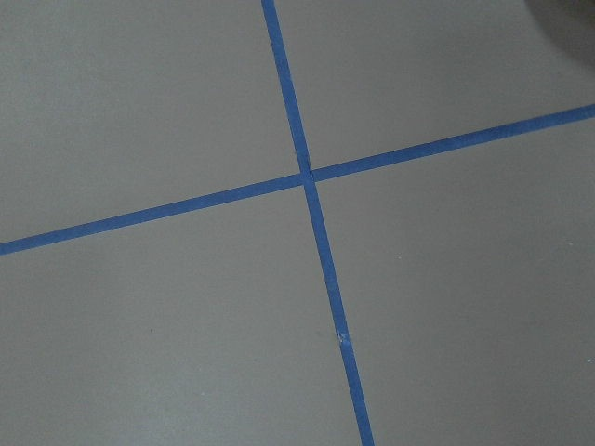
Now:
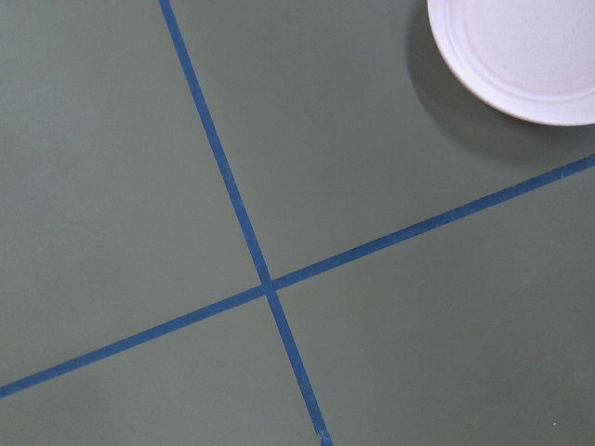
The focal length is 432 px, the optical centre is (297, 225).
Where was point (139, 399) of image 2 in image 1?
[152, 275]
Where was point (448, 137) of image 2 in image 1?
[545, 31]
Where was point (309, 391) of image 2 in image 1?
[335, 293]
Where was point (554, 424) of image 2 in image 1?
[588, 361]
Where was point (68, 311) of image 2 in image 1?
[81, 172]
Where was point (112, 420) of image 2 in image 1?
[120, 293]
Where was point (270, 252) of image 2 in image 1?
[315, 137]
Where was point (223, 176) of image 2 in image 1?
[273, 40]
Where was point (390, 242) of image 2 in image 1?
[454, 145]
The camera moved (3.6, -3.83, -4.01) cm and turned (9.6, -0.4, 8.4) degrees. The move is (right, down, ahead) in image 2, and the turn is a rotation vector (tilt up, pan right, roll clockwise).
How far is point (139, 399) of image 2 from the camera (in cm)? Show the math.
Same point in image 1: (152, 275)
Lens distortion: small
With the camera's turn undone = (152, 275) rotated by (-9.6, 0.4, -8.4) degrees = (164, 372)
Disparity in y = 372 - 399 = -27 px
Pixels from centre = 372 - 225 = 147 px
Depth = (focal length × move down - pixels from centre × move ahead) / disparity = (432 × (-3.83) - 147 × (-4.01)) / (-27) = (-1654.56 - (-589.47)) / (-27) = -1065.09 / (-27) = 39.4 cm
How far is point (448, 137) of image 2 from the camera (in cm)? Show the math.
Same point in image 1: (545, 31)
Lens distortion: small
With the camera's turn undone = (545, 31) rotated by (-9.6, 0.4, -8.4) degrees = (509, 80)
Disparity in x = 509 - 448 = 61 px
Pixels from centre = 509 - 297 = 212 px
Depth = (focal length × move right - pixels from centre × move ahead) / disparity = (432 × 3.6 - 212 × (-4.01)) / 61 = (1555.2 - (-850.12)) / 61 = 2405.32 / 61 = 39.4 cm
